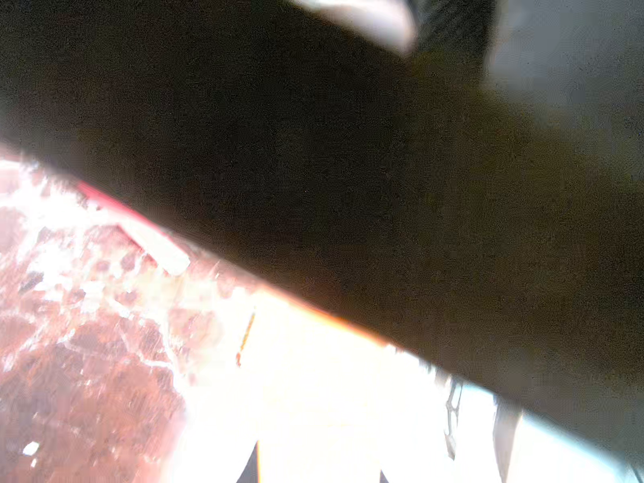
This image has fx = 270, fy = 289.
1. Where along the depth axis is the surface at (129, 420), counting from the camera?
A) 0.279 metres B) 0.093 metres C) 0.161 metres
C
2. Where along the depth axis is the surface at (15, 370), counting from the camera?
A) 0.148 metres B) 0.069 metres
A
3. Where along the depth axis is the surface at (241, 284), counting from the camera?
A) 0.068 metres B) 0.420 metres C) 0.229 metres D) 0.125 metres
C
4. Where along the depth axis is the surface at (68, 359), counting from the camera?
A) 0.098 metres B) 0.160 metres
B
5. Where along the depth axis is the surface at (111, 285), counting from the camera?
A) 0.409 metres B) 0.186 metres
B
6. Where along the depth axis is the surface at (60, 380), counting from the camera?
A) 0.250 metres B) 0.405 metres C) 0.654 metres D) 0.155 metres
D
